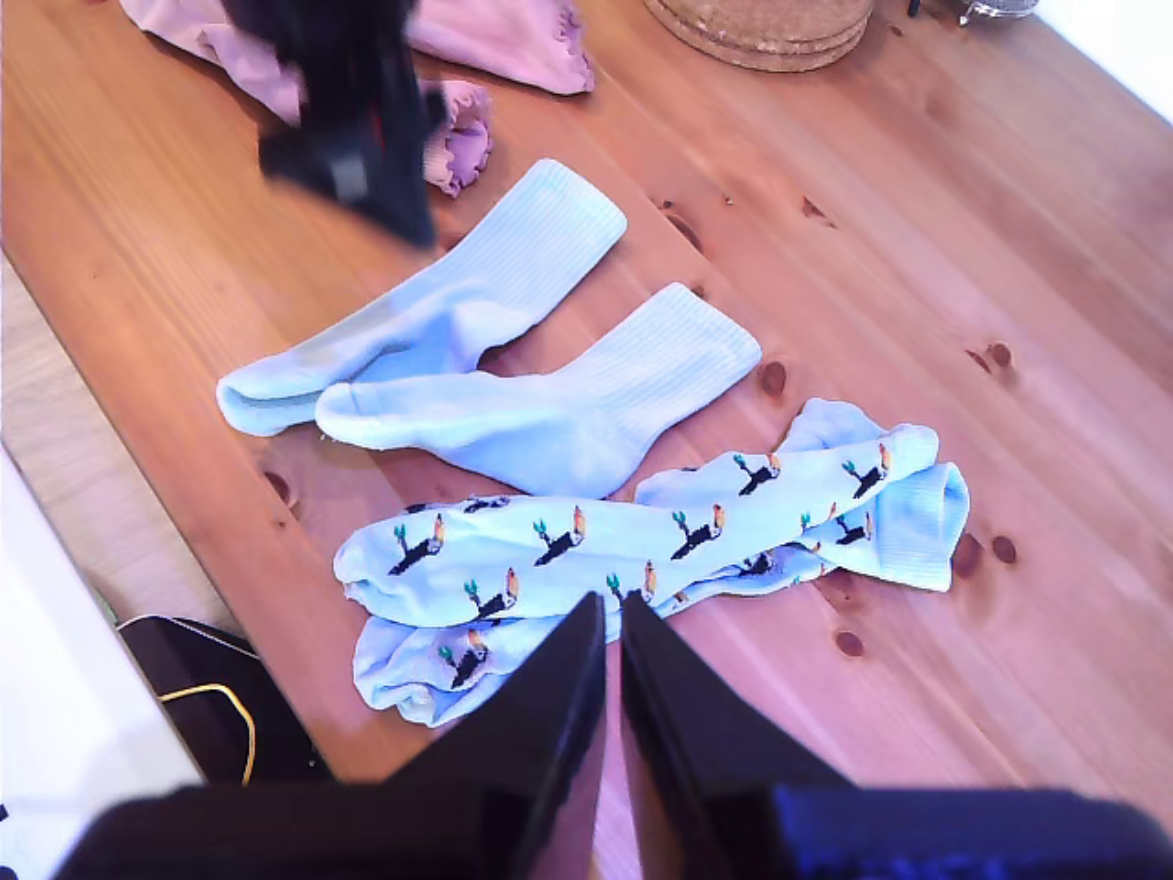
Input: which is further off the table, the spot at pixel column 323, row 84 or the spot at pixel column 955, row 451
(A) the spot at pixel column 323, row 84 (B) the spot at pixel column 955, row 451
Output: A
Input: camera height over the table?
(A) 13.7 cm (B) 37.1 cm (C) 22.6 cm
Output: B
